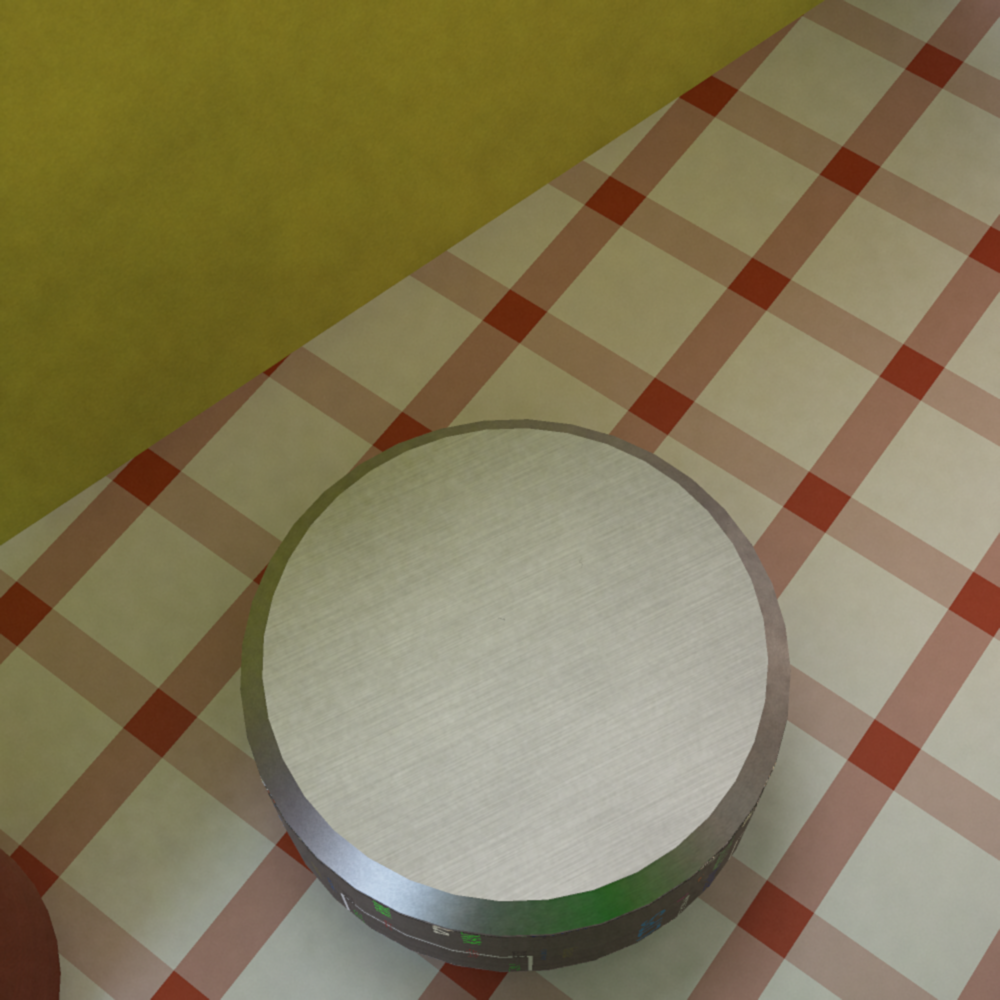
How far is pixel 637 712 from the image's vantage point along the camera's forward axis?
0.794ft

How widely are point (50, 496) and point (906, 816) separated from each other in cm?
16.0

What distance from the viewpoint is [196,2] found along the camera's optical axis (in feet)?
0.749

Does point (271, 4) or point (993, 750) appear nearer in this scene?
point (271, 4)

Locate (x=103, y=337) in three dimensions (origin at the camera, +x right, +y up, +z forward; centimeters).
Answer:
(-6.6, 2.7, 27.0)

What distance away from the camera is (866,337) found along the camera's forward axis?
0.313 m

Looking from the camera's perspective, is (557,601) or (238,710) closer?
(557,601)

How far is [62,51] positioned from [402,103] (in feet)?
0.240

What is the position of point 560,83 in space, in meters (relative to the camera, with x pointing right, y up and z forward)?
(0.011, 0.079, 0.306)

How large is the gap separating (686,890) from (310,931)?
0.208 ft

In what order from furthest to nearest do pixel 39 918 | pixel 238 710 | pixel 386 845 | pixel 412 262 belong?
pixel 412 262, pixel 238 710, pixel 39 918, pixel 386 845

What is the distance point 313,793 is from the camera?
0.237m

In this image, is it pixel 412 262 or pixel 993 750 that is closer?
pixel 993 750

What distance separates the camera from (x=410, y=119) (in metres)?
0.283

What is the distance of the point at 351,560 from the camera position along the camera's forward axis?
0.254 meters

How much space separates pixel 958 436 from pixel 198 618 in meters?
0.144

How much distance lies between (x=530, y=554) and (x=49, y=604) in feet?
0.305

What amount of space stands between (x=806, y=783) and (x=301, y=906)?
86mm

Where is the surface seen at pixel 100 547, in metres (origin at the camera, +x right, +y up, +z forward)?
(-0.073, -0.009, 0.295)

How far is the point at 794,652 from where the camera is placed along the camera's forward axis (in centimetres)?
28.3

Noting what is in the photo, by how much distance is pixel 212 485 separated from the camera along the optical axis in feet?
0.984

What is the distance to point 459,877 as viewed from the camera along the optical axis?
231 millimetres

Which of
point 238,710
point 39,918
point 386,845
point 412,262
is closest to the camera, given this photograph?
point 386,845
